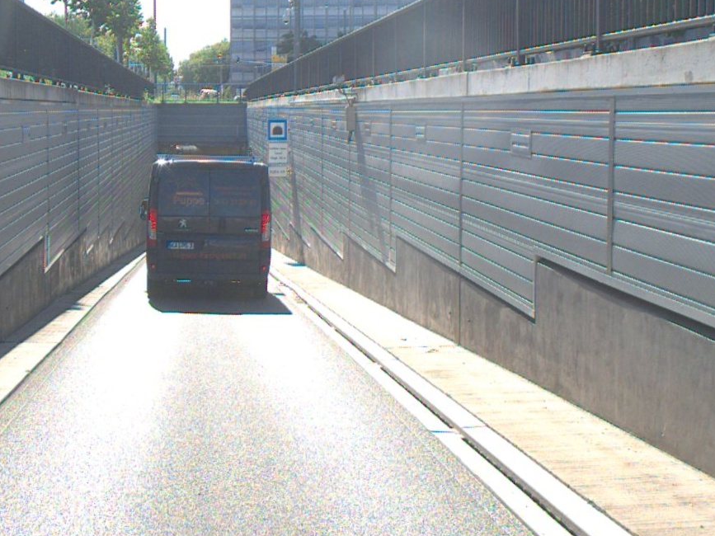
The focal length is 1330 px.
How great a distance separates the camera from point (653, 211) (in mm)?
8509

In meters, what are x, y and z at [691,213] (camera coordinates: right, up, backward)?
(1.89, 0.30, -7.83)

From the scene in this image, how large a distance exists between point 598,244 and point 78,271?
49.1ft

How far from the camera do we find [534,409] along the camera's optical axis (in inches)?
397

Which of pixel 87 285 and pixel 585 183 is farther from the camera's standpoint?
pixel 87 285

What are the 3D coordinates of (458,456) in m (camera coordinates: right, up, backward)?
(0.61, -1.10, -8.42)

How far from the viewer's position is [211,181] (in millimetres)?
20793

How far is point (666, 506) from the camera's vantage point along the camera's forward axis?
6.93 m

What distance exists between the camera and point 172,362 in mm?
12862

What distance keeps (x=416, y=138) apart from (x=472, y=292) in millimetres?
3778

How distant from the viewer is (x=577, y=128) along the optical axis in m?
10.0

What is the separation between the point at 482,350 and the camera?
43.9 ft

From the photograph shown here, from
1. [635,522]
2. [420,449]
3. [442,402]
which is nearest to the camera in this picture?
[635,522]

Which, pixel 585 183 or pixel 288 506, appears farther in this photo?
pixel 585 183

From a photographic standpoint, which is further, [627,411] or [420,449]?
[627,411]

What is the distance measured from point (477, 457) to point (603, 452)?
0.75 m

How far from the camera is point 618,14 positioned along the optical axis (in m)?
9.78

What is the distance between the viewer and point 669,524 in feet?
21.5

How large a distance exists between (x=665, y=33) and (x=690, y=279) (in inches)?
70.0

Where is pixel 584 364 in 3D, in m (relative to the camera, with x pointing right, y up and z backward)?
(1.64, -0.67, -10.00)

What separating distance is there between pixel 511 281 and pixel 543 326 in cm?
114

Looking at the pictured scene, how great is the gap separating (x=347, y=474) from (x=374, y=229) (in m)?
13.6

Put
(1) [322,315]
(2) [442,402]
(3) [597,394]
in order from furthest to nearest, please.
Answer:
(1) [322,315] > (2) [442,402] > (3) [597,394]
